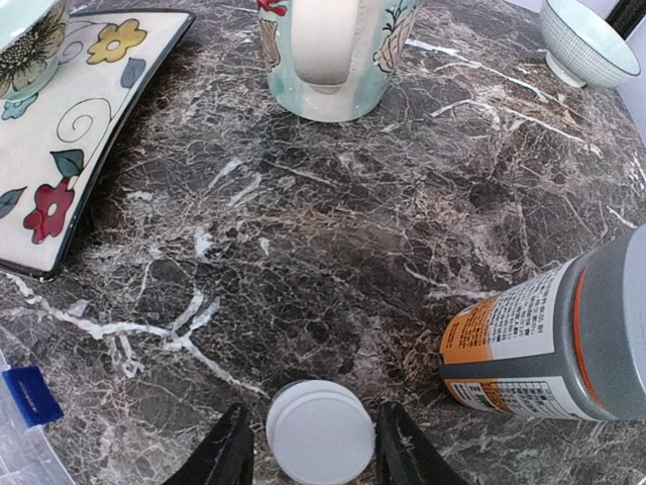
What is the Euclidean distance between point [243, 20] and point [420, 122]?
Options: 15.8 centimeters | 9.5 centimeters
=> 15.8 centimeters
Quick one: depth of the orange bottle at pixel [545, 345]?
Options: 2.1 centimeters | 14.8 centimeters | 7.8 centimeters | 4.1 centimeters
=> 7.8 centimeters
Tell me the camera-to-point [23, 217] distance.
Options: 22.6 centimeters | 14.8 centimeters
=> 14.8 centimeters
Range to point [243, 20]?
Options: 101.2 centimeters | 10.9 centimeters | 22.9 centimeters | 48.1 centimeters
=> 22.9 centimeters
